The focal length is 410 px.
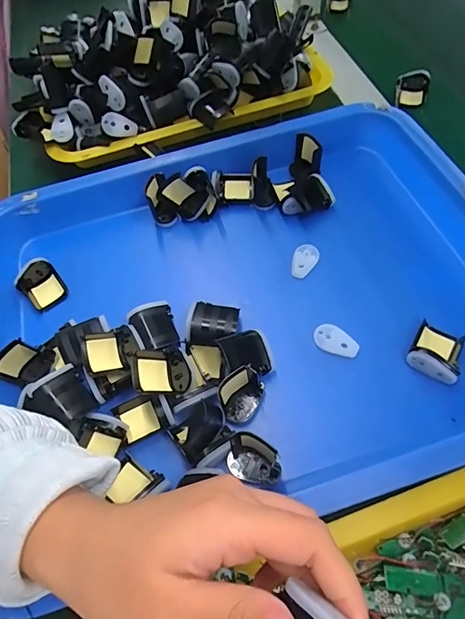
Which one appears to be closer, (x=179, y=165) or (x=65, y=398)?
(x=65, y=398)

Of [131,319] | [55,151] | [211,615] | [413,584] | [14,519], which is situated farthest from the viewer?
[55,151]

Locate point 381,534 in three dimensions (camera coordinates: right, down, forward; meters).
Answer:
(0.087, 0.132, 0.239)

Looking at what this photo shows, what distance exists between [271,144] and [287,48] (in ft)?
0.383

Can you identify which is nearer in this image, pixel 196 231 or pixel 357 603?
pixel 357 603

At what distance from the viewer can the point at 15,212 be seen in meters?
0.390

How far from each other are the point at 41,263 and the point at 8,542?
10.04 inches

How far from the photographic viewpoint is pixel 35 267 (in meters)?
0.371

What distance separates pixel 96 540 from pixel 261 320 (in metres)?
0.214

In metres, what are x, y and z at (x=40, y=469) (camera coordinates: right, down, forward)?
(-0.095, 0.080, 0.203)

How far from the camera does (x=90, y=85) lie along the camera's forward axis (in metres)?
0.438

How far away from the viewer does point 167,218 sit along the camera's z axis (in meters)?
0.409

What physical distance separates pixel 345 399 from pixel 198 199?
23.1 centimetres

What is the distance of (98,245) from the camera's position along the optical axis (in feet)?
1.327

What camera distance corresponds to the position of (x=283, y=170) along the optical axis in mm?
427

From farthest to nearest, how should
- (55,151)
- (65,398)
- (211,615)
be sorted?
1. (55,151)
2. (65,398)
3. (211,615)

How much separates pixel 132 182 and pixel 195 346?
18.7 centimetres

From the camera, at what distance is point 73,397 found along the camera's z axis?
294 millimetres

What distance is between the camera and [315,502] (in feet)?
0.791

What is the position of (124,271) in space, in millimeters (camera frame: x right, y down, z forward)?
(-104, -36, 393)

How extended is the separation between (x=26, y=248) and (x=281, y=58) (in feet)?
1.087

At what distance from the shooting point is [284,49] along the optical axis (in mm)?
434

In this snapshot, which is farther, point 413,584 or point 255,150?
point 255,150
